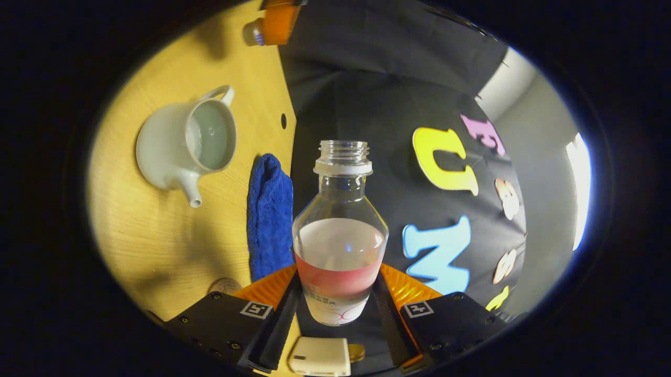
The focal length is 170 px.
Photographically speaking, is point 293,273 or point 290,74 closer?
point 293,273

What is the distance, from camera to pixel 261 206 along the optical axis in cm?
26.5

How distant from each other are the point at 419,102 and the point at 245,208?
878 millimetres

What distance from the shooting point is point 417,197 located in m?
0.528

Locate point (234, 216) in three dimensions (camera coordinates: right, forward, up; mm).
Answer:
(-142, 204, -37)

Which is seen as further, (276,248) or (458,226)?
(458,226)

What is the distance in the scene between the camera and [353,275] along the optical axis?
0.280 ft

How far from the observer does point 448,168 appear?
57.2 cm

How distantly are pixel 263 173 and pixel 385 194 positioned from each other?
0.384 m

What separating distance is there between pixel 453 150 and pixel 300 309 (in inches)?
36.04

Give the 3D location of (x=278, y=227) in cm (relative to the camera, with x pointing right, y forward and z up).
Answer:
(-10.3, 28.3, -7.0)

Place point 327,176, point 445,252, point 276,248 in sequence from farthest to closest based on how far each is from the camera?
point 445,252 > point 276,248 > point 327,176

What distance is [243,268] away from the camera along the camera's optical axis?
191mm

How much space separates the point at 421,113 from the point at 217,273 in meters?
0.896

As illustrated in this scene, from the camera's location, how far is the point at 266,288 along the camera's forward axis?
8.8 centimetres

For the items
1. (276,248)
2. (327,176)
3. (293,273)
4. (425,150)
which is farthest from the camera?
(425,150)

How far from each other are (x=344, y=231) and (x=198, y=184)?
6.44 inches

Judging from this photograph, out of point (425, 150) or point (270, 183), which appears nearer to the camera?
point (270, 183)

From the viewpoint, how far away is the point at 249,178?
0.852 feet

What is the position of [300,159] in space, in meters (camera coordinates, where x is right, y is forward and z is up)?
(-0.122, 0.568, 0.132)

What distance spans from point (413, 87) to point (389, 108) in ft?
1.109

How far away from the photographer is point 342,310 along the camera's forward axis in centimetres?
9.8

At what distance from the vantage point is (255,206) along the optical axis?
0.258 m
